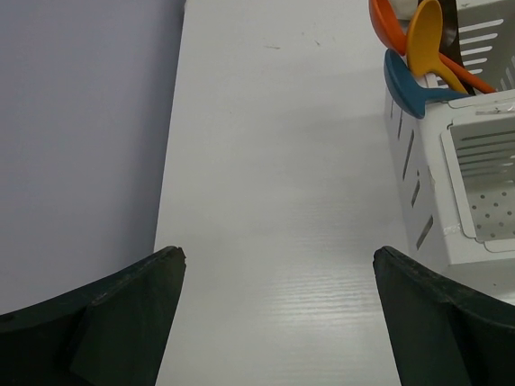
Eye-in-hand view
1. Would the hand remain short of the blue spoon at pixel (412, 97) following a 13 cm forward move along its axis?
No.
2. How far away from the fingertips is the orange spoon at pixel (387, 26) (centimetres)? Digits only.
13.7
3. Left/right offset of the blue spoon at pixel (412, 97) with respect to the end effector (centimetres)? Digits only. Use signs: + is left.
-7.2
